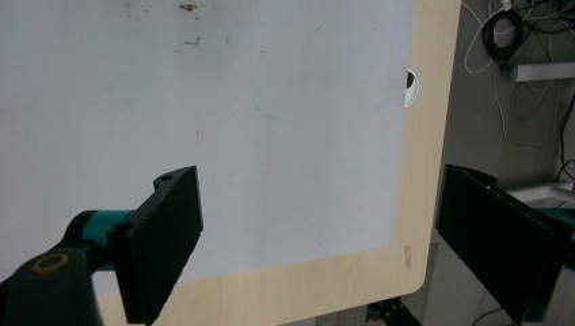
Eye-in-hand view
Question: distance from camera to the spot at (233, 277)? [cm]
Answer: 39.0 centimeters.

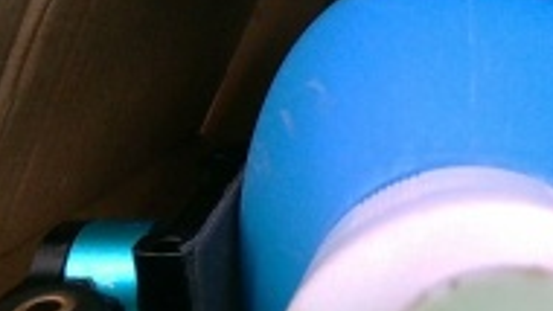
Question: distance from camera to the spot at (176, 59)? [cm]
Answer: 18.5 centimeters.

